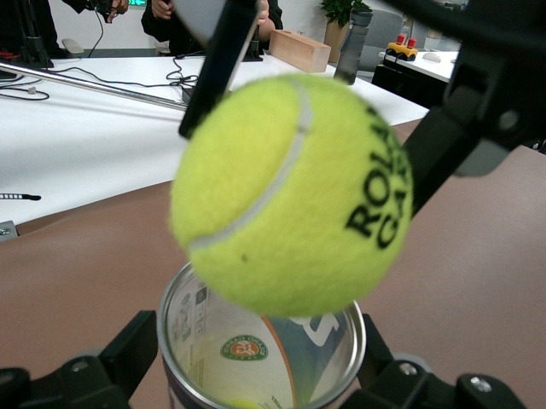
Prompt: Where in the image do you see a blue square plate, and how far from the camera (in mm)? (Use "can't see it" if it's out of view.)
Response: can't see it

Prompt: Can you tell how far pixel (x=356, y=54) is from the camera? (Unit: mm) No need to be exact.
Response: 1126 millimeters.

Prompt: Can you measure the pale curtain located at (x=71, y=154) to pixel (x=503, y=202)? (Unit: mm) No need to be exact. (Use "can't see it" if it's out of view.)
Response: can't see it

Prompt: Give the pixel coordinates of a ball. (Use "can't see it" if it's out of view.)
Response: (x=290, y=191)

Prompt: Looking at this photo, is pixel (x=136, y=285) or pixel (x=407, y=89) farther from where the picture was taken?
Response: Pixel (x=407, y=89).

